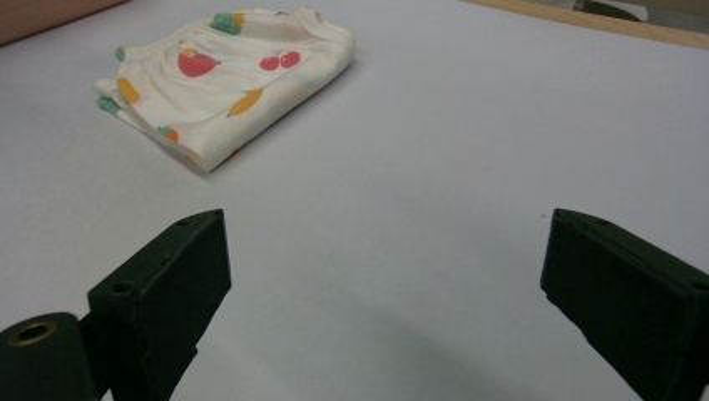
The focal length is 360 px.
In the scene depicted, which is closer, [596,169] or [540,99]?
[596,169]

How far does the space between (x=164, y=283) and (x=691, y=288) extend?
0.296 ft

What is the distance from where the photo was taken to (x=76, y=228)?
0.183m

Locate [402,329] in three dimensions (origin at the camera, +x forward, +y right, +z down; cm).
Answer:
(14.4, 1.9, 5.1)

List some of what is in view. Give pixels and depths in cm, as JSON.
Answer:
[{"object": "cloth", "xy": [226, 79], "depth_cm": 26.0}]

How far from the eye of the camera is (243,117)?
0.216 metres

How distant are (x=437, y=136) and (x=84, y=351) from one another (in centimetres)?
20.3

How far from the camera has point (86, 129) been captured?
9.42 inches

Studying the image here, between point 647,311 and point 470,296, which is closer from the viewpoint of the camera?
point 647,311

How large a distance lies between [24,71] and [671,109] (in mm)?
483

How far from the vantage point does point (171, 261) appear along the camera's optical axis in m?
0.068

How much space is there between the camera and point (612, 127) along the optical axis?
22.4cm

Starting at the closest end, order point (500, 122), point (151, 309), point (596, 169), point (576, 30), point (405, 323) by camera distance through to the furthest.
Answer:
1. point (151, 309)
2. point (405, 323)
3. point (596, 169)
4. point (500, 122)
5. point (576, 30)

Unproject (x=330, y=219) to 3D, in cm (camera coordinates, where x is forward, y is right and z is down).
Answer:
(18.2, -1.2, 1.0)

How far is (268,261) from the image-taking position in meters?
0.167

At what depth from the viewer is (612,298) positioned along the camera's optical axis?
73mm

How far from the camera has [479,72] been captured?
0.894ft

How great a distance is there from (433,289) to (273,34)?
9.41 inches
